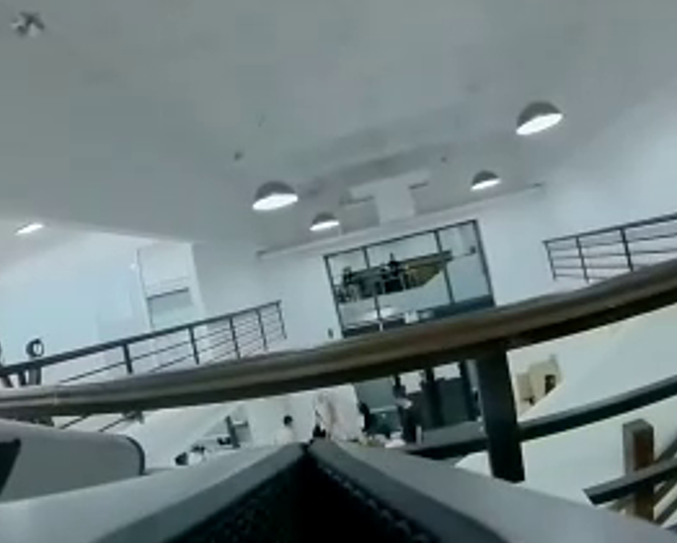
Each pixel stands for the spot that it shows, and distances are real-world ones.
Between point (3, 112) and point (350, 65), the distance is 11.6 ft.
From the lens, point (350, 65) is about 13.6 ft away.
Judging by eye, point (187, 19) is 9.5 ft from the camera.
